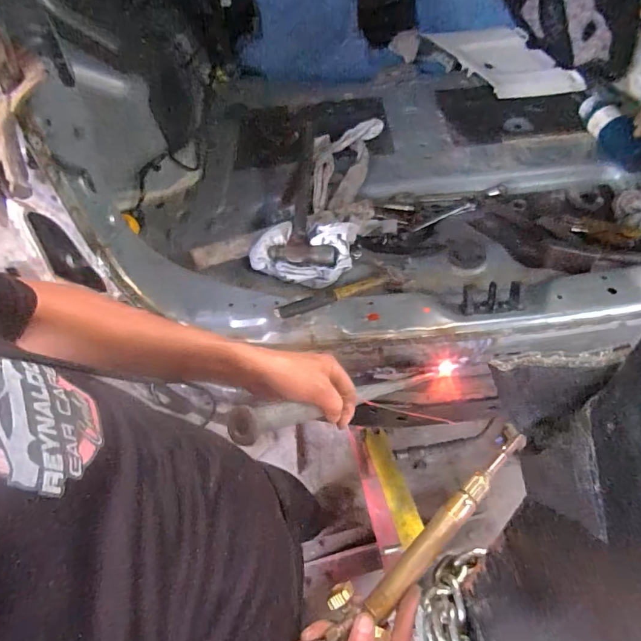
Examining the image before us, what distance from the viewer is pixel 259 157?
1087 millimetres

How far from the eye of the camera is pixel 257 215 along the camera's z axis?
38.00 inches

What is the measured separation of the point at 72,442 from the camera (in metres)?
0.211

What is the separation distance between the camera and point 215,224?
0.948 m

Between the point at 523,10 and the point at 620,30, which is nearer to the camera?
the point at 620,30

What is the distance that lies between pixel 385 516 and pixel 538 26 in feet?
4.807

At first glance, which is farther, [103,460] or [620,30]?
[620,30]

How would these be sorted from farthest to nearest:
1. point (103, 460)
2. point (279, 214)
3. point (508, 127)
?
point (508, 127) → point (279, 214) → point (103, 460)

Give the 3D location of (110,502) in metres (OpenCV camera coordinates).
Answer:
(-0.110, 0.097, 0.218)

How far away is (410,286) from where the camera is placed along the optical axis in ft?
2.347

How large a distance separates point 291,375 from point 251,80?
1.224 metres

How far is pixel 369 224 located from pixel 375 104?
48.2 centimetres

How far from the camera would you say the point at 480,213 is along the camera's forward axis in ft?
3.040

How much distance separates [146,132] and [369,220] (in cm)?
48.4

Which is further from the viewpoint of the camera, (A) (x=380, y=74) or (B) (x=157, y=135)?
(A) (x=380, y=74)

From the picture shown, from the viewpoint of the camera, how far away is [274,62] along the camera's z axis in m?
1.334

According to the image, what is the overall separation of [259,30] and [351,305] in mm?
1057

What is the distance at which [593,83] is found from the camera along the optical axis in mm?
1091

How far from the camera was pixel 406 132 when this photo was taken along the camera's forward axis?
3.556 ft

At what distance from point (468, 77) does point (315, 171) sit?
0.557 metres

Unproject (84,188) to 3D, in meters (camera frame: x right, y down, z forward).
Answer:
(-0.329, -0.183, 0.611)

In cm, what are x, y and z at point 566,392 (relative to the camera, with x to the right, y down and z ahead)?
(11.8, 3.4, 18.7)

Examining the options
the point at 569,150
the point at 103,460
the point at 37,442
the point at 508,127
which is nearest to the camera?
the point at 37,442
